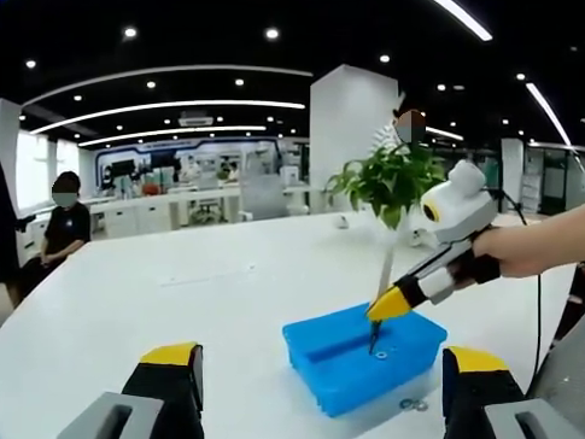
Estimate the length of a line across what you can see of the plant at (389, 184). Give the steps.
Real size: about 21.1 cm
Opposite edges: (364, 159), (412, 207)
Size in pixels = sqrt((412 - 364)^2 + (207 - 159)^2) = 68 px
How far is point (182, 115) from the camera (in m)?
4.451
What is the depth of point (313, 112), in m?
3.717
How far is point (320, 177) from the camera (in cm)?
366.2
